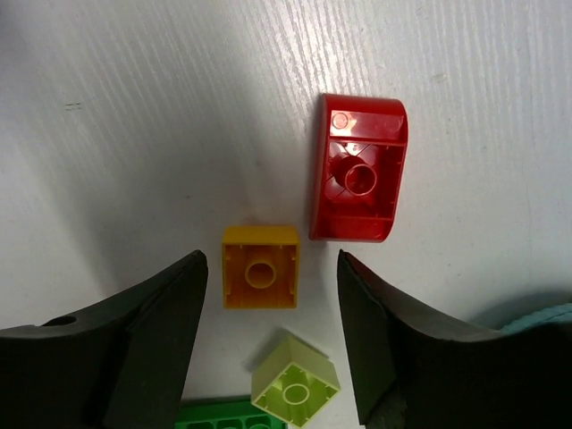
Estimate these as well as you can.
Input: Which is more close to camera, the green lego seen at 295,382 or the red lego seen at 362,143?
Output: the red lego
Input: How far would I have to move to get from the green lego seen at 295,382 to the red lego seen at 362,143 in a straight line? No need to be exact.
Output: It comes to 12 cm.
Input: narrower than 8.3 cm, the green lego seen at 295,382?
Output: Yes
